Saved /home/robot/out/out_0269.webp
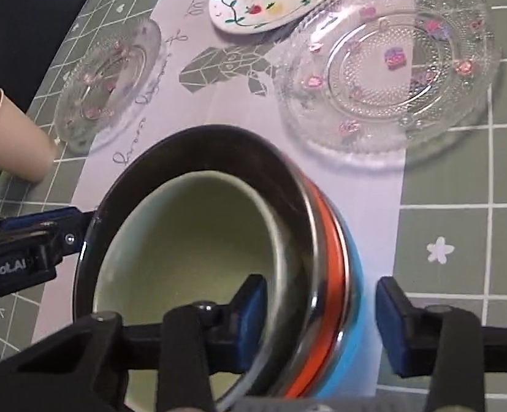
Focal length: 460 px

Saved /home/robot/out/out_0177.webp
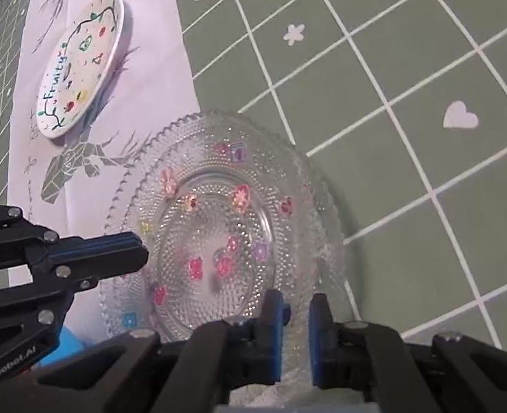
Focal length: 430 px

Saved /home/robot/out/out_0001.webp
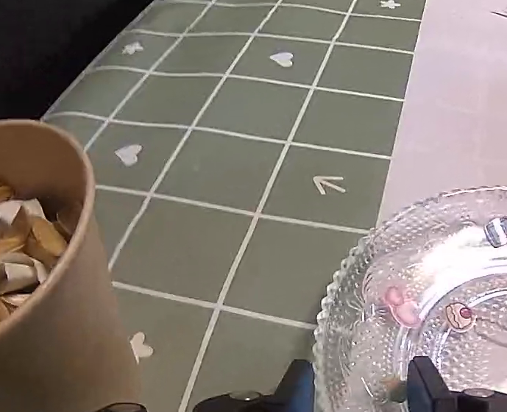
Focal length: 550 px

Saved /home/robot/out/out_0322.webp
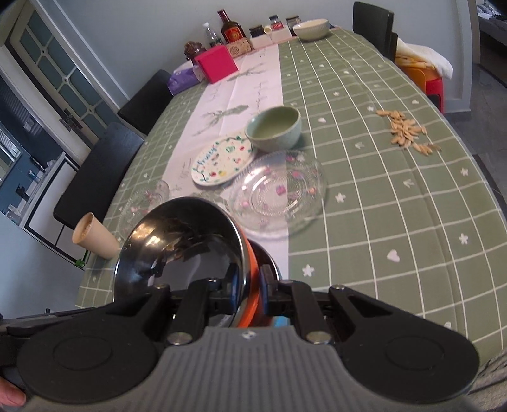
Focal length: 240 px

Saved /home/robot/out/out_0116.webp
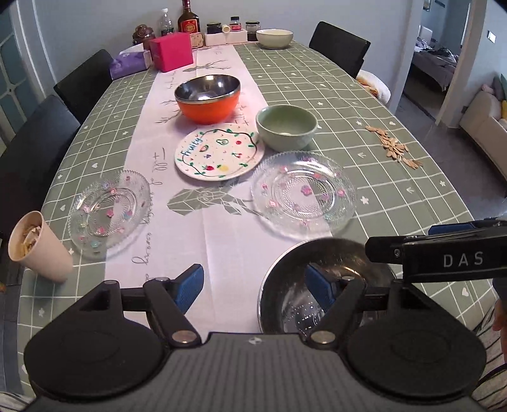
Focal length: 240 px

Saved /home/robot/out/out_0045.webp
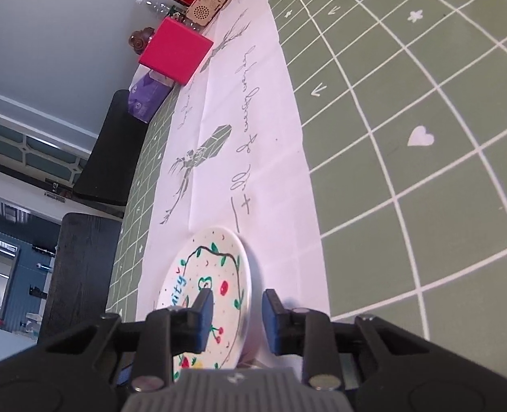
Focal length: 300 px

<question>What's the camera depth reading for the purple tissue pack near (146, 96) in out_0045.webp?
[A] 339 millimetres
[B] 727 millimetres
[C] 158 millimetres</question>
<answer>[B] 727 millimetres</answer>
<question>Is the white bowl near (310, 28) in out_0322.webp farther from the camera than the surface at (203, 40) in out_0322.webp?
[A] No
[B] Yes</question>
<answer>[A] No</answer>
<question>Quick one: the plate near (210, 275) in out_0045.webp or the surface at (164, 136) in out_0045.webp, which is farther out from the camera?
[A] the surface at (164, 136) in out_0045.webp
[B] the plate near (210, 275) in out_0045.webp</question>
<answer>[A] the surface at (164, 136) in out_0045.webp</answer>
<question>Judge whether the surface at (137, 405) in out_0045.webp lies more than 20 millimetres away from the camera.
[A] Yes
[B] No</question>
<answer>[A] Yes</answer>
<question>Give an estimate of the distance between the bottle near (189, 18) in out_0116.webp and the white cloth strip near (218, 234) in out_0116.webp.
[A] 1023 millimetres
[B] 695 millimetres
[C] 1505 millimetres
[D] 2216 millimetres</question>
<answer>[A] 1023 millimetres</answer>
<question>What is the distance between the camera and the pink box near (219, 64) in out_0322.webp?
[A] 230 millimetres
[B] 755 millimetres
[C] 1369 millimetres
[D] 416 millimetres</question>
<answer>[B] 755 millimetres</answer>
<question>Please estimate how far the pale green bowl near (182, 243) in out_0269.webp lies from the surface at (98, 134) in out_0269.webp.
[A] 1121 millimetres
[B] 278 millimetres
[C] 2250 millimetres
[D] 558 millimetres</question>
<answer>[B] 278 millimetres</answer>
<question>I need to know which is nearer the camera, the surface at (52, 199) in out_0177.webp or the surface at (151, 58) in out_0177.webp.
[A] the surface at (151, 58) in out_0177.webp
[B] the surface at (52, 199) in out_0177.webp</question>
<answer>[A] the surface at (151, 58) in out_0177.webp</answer>
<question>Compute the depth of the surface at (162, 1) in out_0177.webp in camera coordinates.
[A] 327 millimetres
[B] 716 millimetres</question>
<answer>[A] 327 millimetres</answer>
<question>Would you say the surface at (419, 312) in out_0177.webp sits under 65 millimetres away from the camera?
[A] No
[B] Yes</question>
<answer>[A] No</answer>
